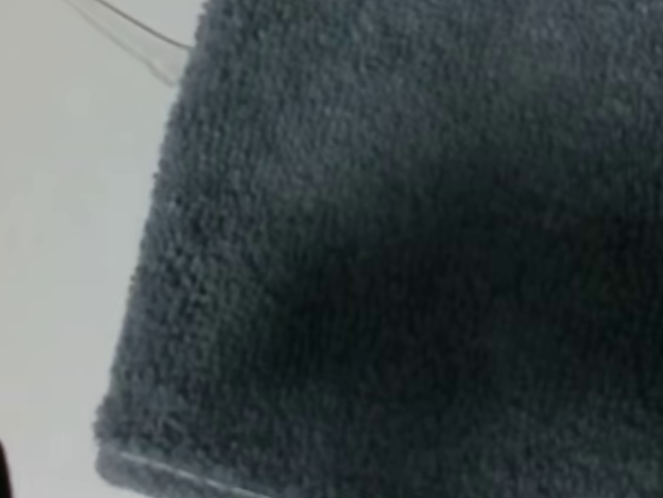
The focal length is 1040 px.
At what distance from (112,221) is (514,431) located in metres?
0.089

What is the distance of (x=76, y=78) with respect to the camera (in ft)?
0.662

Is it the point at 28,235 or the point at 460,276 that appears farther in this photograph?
the point at 28,235

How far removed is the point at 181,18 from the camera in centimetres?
19.2

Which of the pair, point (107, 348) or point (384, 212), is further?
point (107, 348)

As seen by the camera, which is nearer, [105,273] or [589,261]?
[589,261]

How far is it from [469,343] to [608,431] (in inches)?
0.89

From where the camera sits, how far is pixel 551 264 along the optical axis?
0.483ft

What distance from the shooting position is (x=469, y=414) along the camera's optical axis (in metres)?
0.150

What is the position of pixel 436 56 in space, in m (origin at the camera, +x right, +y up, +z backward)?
(0.015, 0.028, -0.153)

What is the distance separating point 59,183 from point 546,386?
0.105 meters

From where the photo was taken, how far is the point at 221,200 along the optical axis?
161 millimetres

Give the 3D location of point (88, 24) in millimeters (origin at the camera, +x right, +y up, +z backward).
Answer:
(-46, 42, -200)

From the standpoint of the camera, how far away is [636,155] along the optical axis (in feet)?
0.471

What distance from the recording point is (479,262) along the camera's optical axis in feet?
0.494

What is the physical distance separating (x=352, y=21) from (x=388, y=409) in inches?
2.27

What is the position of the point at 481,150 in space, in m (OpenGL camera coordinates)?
(0.022, 0.014, -0.151)

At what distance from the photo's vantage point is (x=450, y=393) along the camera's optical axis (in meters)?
0.151

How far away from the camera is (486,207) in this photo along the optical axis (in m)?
0.151

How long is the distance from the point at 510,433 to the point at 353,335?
2.7 cm

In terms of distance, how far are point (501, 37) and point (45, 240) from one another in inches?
3.98
